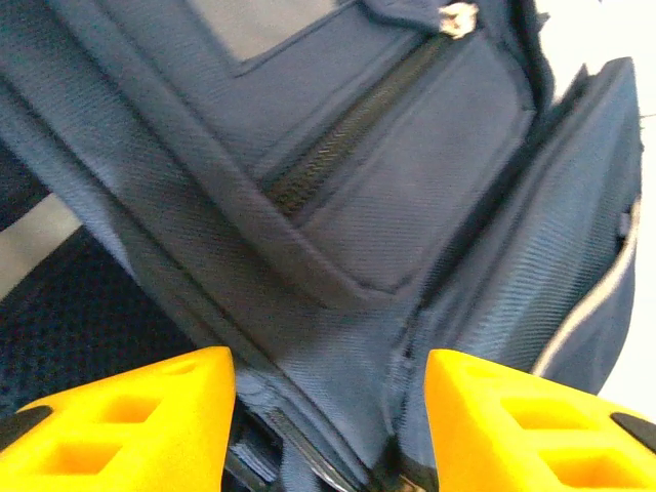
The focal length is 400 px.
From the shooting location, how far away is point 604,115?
0.603 feet

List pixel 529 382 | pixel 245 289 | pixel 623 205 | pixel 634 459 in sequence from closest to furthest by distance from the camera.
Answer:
pixel 634 459
pixel 529 382
pixel 245 289
pixel 623 205

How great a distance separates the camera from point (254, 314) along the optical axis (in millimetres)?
98

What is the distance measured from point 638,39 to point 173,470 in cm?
68.9

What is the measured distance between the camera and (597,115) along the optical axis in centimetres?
17.8

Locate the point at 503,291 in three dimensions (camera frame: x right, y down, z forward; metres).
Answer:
(0.059, 0.016, 0.134)

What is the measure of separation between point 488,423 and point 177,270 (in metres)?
0.07

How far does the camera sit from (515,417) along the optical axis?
7.2 centimetres

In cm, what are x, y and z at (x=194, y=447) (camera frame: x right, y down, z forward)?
(-2.3, 3.5, 6.9)

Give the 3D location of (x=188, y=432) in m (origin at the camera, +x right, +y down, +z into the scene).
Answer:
(-0.023, 0.031, 0.067)

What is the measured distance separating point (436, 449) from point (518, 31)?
0.15m

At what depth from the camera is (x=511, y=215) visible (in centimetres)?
14.4

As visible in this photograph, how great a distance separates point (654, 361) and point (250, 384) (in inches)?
26.45

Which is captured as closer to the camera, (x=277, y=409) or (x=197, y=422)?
(x=197, y=422)

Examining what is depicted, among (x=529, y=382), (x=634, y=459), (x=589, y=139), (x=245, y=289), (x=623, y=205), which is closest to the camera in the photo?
(x=634, y=459)

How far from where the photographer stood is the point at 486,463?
0.06 m

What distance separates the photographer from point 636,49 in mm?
525

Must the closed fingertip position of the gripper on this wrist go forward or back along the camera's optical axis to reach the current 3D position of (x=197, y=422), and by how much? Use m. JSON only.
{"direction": "back", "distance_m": 0.024}

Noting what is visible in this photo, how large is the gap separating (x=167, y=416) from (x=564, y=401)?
2.56 inches

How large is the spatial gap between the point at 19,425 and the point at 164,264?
0.125ft

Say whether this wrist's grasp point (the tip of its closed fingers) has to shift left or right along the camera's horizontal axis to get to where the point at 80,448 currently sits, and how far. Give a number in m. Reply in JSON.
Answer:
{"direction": "left", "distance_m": 0.037}

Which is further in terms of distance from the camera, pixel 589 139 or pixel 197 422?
pixel 589 139

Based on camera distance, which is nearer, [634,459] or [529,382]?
[634,459]

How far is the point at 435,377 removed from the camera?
8.7 cm

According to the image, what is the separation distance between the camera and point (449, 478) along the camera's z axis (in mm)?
78

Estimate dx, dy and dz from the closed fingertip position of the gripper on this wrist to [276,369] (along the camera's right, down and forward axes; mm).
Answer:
(-14, 3, 8)

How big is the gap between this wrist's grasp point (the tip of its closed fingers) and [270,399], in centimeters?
2.4
